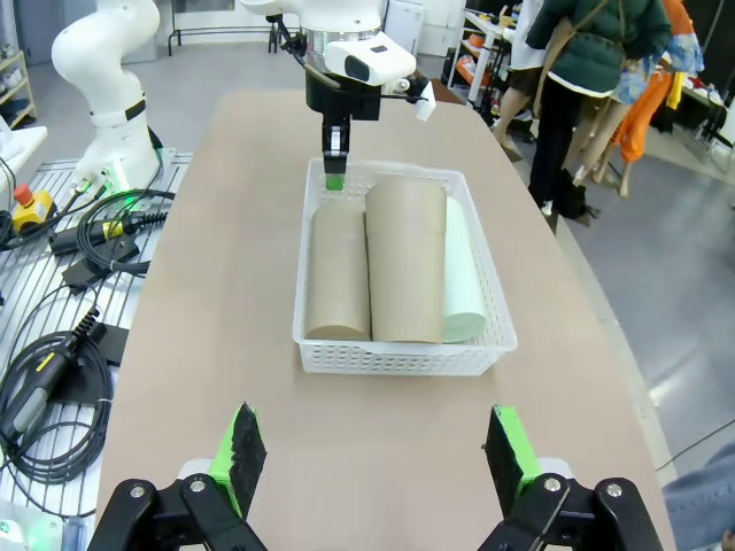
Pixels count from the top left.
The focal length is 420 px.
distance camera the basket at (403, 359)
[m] 0.393 m
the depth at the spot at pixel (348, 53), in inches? 14.1 in
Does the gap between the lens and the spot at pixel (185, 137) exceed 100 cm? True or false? True
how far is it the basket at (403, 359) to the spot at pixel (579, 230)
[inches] 83.2 in
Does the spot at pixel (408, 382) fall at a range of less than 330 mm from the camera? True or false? False
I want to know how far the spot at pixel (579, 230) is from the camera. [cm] 212.3 cm
